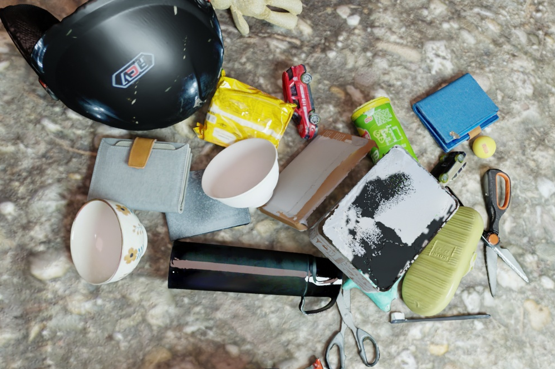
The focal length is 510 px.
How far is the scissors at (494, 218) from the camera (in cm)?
89.3
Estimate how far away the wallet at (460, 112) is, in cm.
90.7
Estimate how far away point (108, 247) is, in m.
0.660
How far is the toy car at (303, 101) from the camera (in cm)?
81.9
